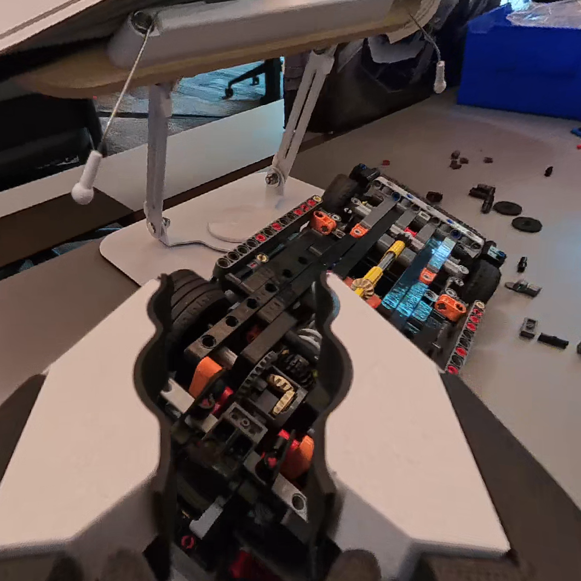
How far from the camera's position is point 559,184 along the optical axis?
498 mm

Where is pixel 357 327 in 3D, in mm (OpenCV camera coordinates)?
(15, 10, 108)

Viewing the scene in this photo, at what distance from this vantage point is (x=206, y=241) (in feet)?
1.265

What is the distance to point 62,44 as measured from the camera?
0.219 metres

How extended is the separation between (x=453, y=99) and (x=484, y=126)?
4.76 inches

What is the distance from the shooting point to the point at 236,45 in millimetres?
272

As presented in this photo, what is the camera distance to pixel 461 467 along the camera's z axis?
0.241 feet

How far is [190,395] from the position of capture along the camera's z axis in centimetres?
16.4

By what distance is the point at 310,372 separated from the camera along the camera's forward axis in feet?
0.620

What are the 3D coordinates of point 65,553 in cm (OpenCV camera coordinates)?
(-3.1, 3.7, 5.5)

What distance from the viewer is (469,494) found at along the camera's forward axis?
6.9cm

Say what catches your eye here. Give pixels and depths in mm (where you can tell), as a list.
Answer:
- long black Lego car chassis (402, 253): 275 mm
- grey table (572, 481)
- white stand (174, 248): 384 mm

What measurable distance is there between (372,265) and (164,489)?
8.34 inches
